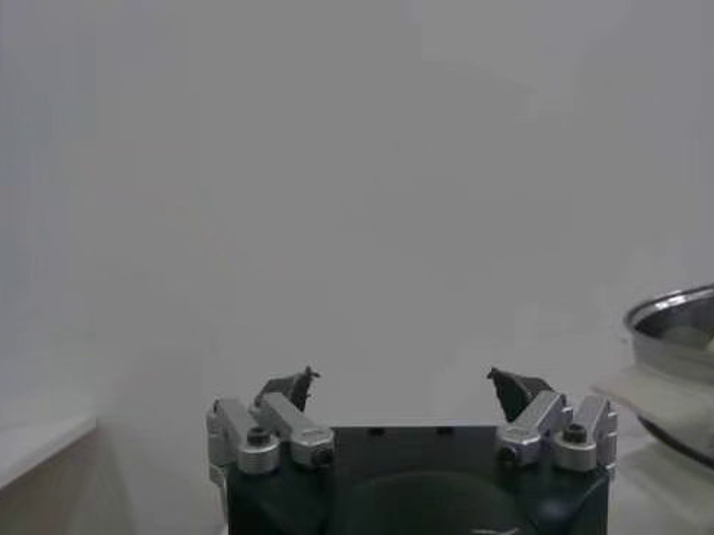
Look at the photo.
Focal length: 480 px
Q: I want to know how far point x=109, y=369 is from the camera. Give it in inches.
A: About 25.2in.
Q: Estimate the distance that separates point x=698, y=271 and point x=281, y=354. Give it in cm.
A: About 56.7cm.
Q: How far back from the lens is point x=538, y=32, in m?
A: About 0.578m.
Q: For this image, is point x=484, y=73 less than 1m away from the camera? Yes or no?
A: Yes.
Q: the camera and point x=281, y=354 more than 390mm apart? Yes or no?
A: Yes.
